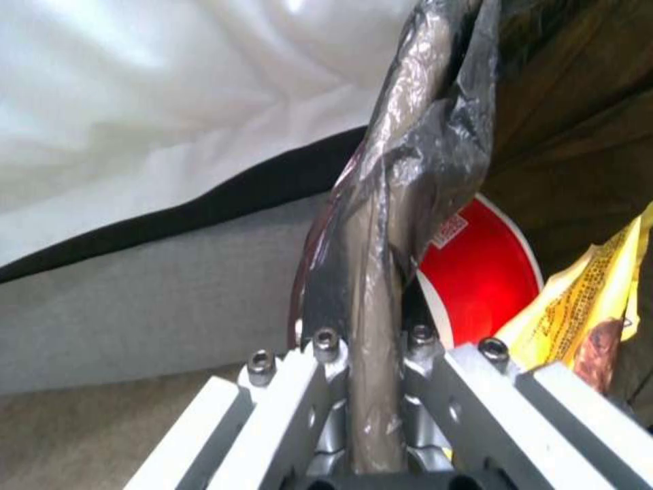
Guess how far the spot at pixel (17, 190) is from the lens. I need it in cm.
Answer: 18.2 centimeters
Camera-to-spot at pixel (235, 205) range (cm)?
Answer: 29.2 centimeters
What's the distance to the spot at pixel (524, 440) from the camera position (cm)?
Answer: 6.6 centimeters
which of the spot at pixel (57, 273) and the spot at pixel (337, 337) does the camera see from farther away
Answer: the spot at pixel (57, 273)
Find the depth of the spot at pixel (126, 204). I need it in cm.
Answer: 21.9 centimeters
